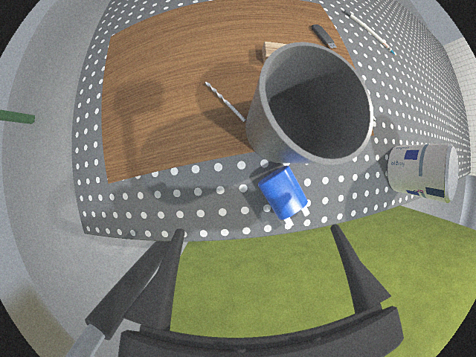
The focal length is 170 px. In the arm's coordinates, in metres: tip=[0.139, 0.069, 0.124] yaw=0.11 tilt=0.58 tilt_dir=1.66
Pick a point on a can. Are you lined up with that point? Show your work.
Can: at (413, 170)
Where the gripper would land: (251, 206)
Gap right in the image ≈ 0.207 m
Gap up in the image ≈ 0.046 m
Image right, in the arm's axes = (cos(yaw), sin(yaw)) = (cos(0.11), sin(0.11)) = (0.994, 0.110)
Image up, in the arm's axes = (-sin(yaw), cos(yaw)) = (-0.110, 0.994)
Move = gap right × image right + gap up × image up = 0.207 × (0.994, 0.110) + 0.046 × (-0.110, 0.994) = (0.201, 0.068) m
Goal = tip + move = (0.139, 0.069) + (0.201, 0.068) = (0.340, 0.137) m
Length of the move = √(0.201² + 0.068²) = 0.212 m
Lined up (within 0.02 m)? 0.212 ≥ 0.02, so no
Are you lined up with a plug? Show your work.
Plug: at (284, 194)
Where the gripper would land: (251, 206)
Gap right in the image ≈ 0.029 m
Gap up in the image ≈ 0.018 m
Image right, in the arm's axes = (cos(yaw), sin(yaw)) = (cos(0.11), sin(0.11)) = (0.994, 0.110)
Image up, in the arm's axes = (-sin(yaw), cos(yaw)) = (-0.110, 0.994)
Move = gap right × image right + gap up × image up = 0.029 × (0.994, 0.110) + 0.018 × (-0.110, 0.994) = (0.027, 0.021) m
Goal = tip + move = (0.139, 0.069) + (0.027, 0.021) = (0.166, 0.090) m
Length of the move = √(0.027² + 0.021²) = 0.034 m
Lined up (within 0.02 m)? 0.034 ≥ 0.02, so no
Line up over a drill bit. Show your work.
Drill bit: at (227, 103)
Where the gripper would land: (251, 206)
Gap right in the image ≈ -0.027 m
Gap up in the image ≈ 0.113 m
Image right, in the arm's axes = (cos(yaw), sin(yaw)) = (cos(0.11), sin(0.11)) = (0.994, 0.110)
Image up, in the arm's axes = (-sin(yaw), cos(yaw)) = (-0.110, 0.994)
Move = gap right × image right + gap up × image up = -0.027 × (0.994, 0.110) + 0.113 × (-0.110, 0.994) = (-0.039, 0.109) m
Goal = tip + move = (0.139, 0.069) + (-0.039, 0.109) = (0.100, 0.178) m
Length of the move = √((-0.039)² + 0.109²) = 0.116 m
Lined up to begin with (within 0.02 m)? 0.116 ≥ 0.02, so no
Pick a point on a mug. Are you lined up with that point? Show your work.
Mug: at (309, 108)
Where the gripper would land: (251, 206)
Gap right in the image ≈ 0.059 m
Gap up in the image ≈ 0.106 m
Image right, in the arm's axes = (cos(yaw), sin(yaw)) = (cos(0.11), sin(0.11)) = (0.994, 0.110)
Image up, in the arm's axes = (-sin(yaw), cos(yaw)) = (-0.110, 0.994)
Move = gap right × image right + gap up × image up = 0.059 × (0.994, 0.110) + 0.106 × (-0.110, 0.994) = (0.047, 0.112) m
Goal = tip + move = (0.139, 0.069) + (0.047, 0.112) = (0.186, 0.181) m
Length of the move = √(0.047² + 0.112²) = 0.121 m
Lined up (within 0.02 m)? 0.121 ≥ 0.02, so no
